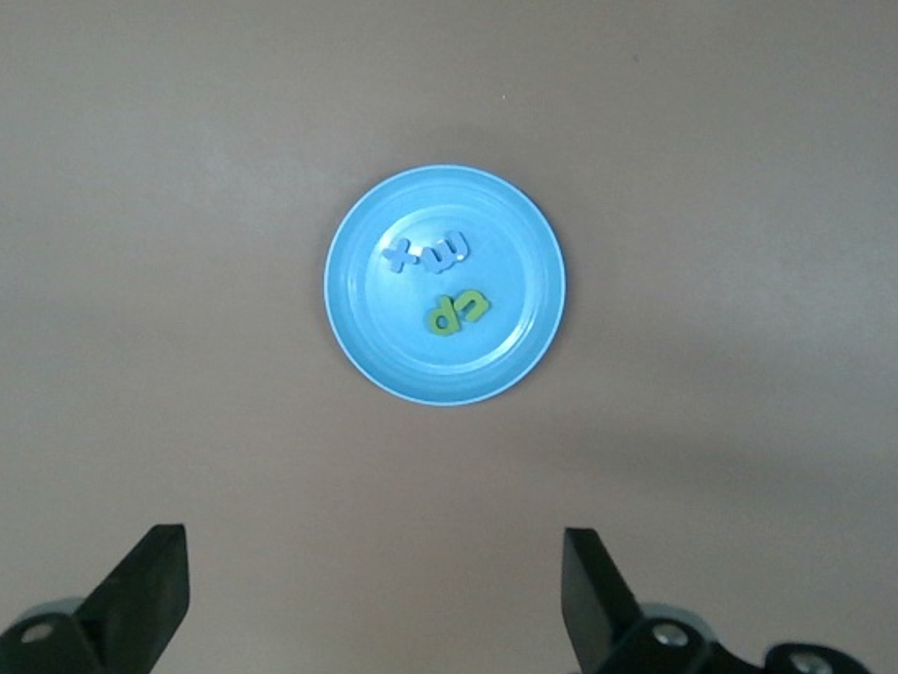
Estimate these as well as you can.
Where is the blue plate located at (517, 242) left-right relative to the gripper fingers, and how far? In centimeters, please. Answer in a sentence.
For the fingers to line up with the blue plate located at (517, 242), the hand should shift 9.5 cm right.
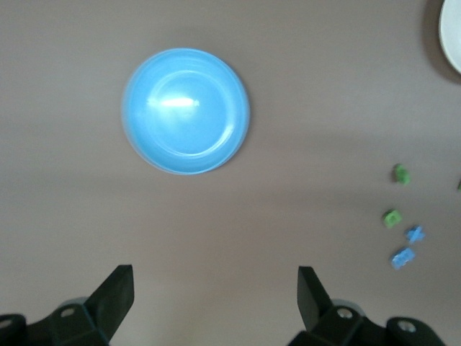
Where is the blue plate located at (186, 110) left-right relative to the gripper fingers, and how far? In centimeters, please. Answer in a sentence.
For the fingers to line up with the blue plate located at (186, 110), the hand should shift 6.8 cm left.
